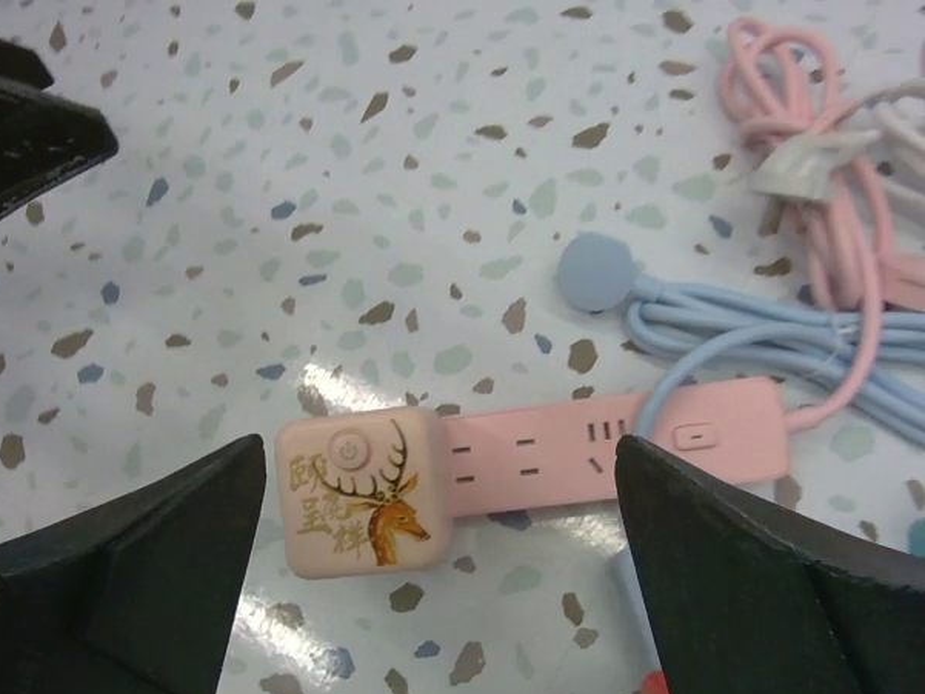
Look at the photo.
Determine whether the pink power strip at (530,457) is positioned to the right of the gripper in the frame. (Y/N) Y.
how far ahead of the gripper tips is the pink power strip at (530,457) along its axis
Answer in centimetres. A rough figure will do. Roughly 6 cm ahead of the tips.
